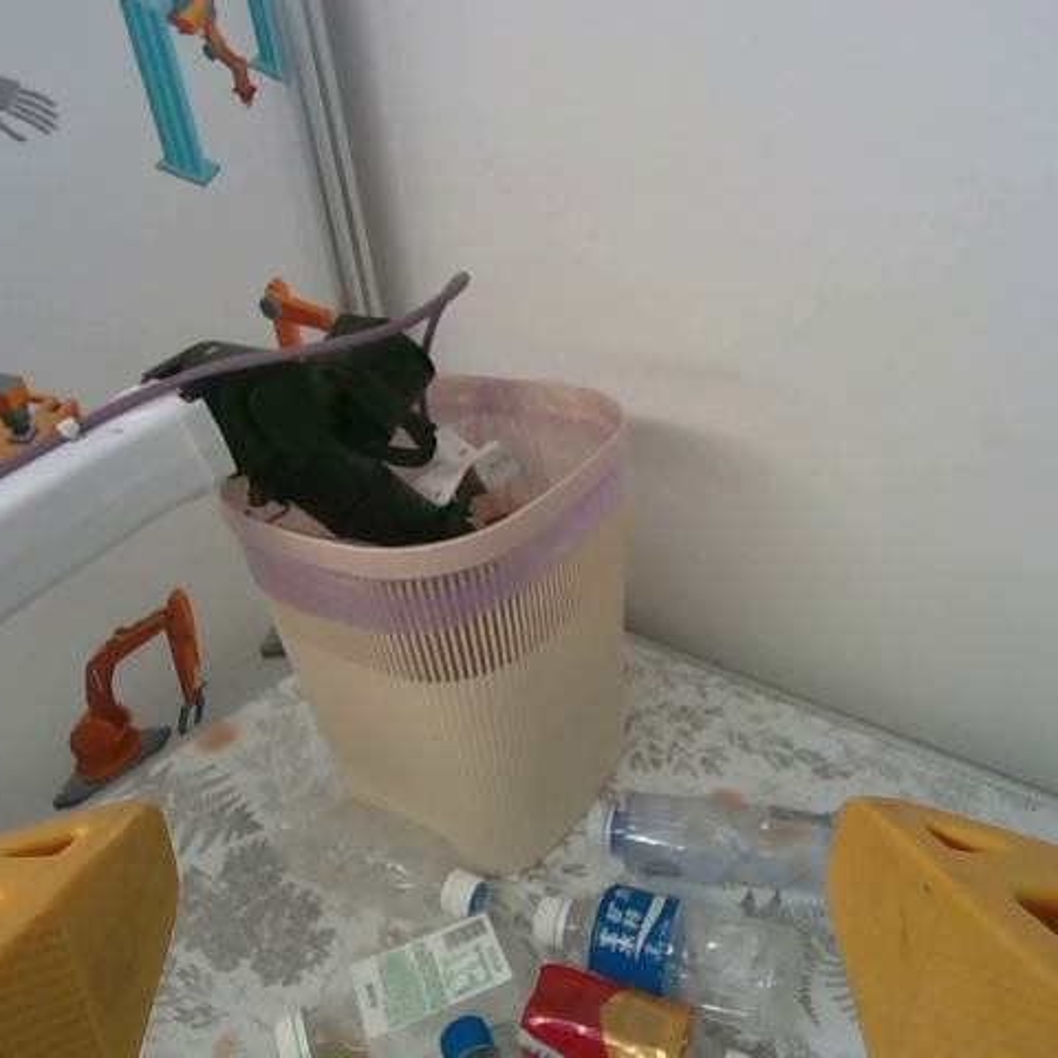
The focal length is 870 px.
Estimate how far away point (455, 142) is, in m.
0.822
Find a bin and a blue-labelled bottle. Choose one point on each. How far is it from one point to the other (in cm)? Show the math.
Bin: pixel (450, 684), depth ~ 55.6 cm
Blue-labelled bottle: pixel (657, 937), depth ~ 51.7 cm
Gap across the image ~ 19.2 cm
Depth gap = 55.6 - 51.7 = 3.9 cm
Distance = sqrt(gap across the image**2 + depth gap**2) = sqrt(19.2**2 + 3.9**2) = 19.6 cm
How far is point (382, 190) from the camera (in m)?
0.915
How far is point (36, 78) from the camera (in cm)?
66.3
